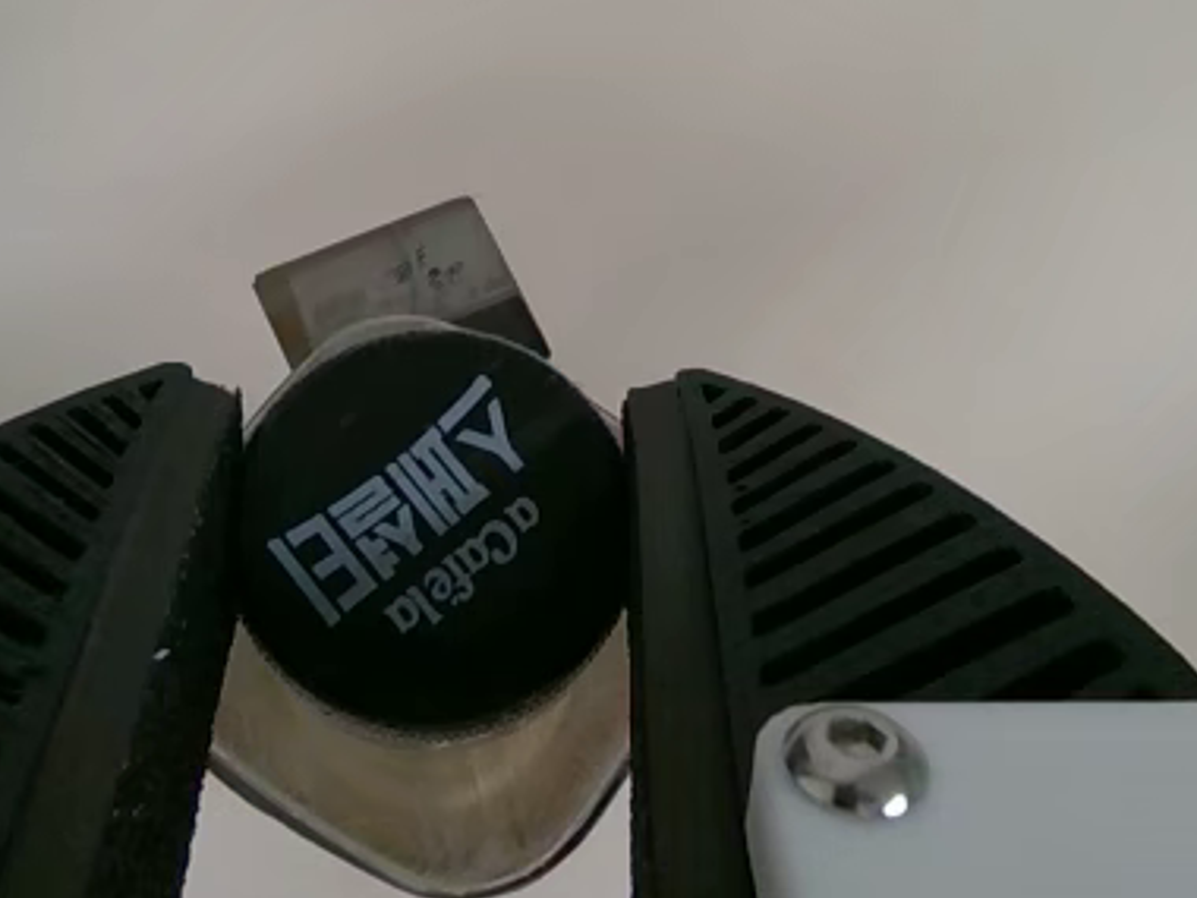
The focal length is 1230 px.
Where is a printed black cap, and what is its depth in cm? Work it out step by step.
Location: (436, 486)
Edge pixels: (431, 332), (431, 729)
Apparent size = 729 − 332 = 397 px
Actual size ≈ 3.7 cm
Depth = focal length × actual size / apparent size = 1230 × 3.7 / 397 = 11.5 cm
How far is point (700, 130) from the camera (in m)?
0.35
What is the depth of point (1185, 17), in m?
0.38
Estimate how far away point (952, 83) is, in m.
0.36
